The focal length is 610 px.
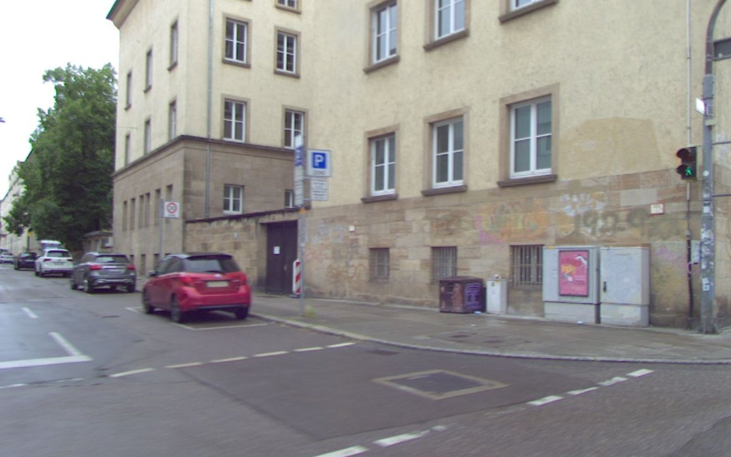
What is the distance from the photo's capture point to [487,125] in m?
14.9

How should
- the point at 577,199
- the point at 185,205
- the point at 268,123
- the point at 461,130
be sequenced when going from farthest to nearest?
the point at 268,123, the point at 185,205, the point at 461,130, the point at 577,199

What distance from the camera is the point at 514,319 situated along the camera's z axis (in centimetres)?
1229

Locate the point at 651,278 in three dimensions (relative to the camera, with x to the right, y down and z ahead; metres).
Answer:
(5.26, 0.90, 11.62)

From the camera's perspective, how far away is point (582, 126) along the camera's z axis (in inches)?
513

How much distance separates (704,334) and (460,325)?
398 cm

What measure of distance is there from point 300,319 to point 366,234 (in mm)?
5976

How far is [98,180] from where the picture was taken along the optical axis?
157 ft

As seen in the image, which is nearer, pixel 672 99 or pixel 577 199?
pixel 672 99

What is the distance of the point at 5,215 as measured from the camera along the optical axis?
61.3 m

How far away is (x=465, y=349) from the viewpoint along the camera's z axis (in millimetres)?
8885

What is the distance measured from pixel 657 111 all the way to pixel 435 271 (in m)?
6.38

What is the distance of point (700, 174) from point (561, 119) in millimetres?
3302

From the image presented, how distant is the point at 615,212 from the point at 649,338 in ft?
11.5

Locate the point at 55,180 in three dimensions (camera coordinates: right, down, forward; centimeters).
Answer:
(-2421, -367, 4601)

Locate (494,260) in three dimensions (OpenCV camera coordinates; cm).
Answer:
(300, 73, 1452)

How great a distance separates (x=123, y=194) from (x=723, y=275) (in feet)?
112

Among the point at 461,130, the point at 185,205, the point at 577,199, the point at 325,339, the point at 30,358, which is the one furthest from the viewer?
the point at 185,205

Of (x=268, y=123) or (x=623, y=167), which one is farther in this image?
(x=268, y=123)

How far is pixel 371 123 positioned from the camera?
59.4 ft

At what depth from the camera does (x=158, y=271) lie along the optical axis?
14.3 m

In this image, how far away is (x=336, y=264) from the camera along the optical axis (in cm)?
1903
